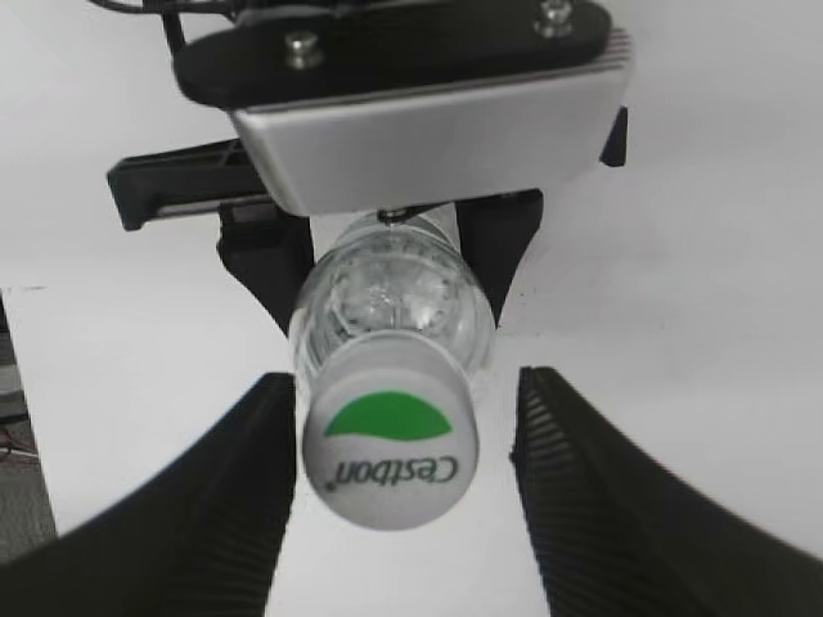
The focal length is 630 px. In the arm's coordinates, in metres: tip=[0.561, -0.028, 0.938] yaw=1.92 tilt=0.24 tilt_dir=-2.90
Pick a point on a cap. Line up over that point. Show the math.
Cap: pixel (387, 444)
Where the gripper would land: (408, 417)
Error right in the image ≈ -0.005 m
Error up in the image ≈ 0.001 m
Image right, in the arm's axes = (cos(yaw), sin(yaw)) = (cos(1.92), sin(1.92)) = (-0.342, 0.940)
Image up, in the arm's axes = (-sin(yaw), cos(yaw)) = (-0.940, -0.342)
Move = error right × image right + error up × image up = -0.005 × (-0.342, 0.940) + 0.001 × (-0.940, -0.342) = (0.001, -0.005) m
Goal = tip + move = (0.561, -0.028) + (0.001, -0.005) = (0.562, -0.033) m
Length of the move = √(0.001² + (-0.005)²) = 0.005 m
Lined up before the move (within 0.02 m)? 0.005 < 0.02, so yes
